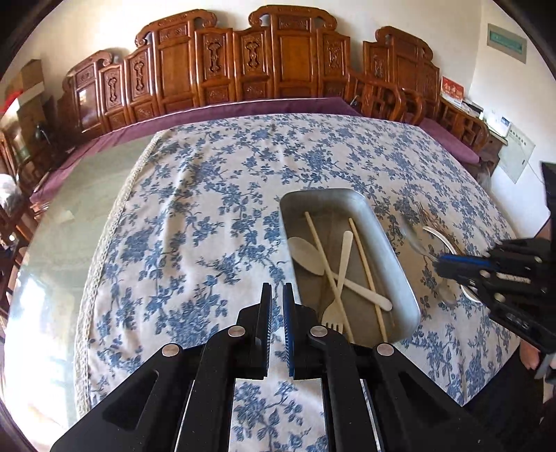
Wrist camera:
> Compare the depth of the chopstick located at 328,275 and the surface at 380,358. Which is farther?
The chopstick located at 328,275.
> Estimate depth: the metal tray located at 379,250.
Around 253 mm.
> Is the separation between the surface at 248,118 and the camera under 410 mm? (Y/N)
N.
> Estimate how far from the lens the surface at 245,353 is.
Around 72 mm.
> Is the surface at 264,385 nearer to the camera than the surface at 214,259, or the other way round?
The surface at 264,385.
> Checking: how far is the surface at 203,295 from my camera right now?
Around 245 mm.
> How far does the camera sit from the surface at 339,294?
Around 240 mm.
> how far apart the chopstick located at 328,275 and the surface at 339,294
Around 28 mm.
